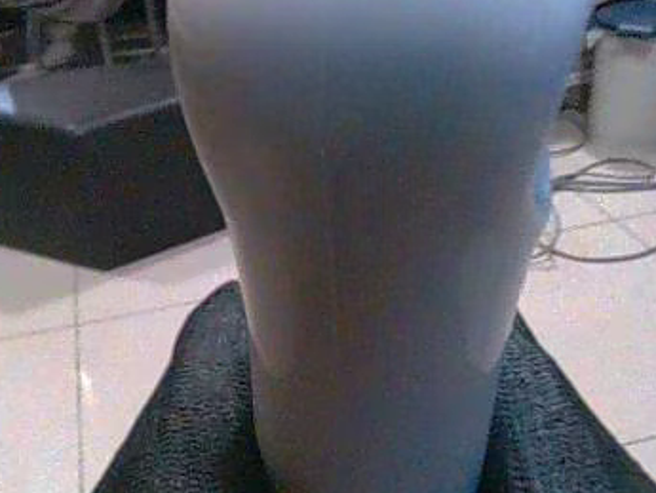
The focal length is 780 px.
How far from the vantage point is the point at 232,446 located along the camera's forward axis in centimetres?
6.2

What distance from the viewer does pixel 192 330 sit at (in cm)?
8.0

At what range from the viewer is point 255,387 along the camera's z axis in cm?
6.2

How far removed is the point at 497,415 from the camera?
0.07m

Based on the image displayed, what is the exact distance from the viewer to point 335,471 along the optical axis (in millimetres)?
59

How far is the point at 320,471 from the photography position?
2.33 inches

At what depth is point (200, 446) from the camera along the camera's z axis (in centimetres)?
6.1

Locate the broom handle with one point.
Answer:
(390, 191)
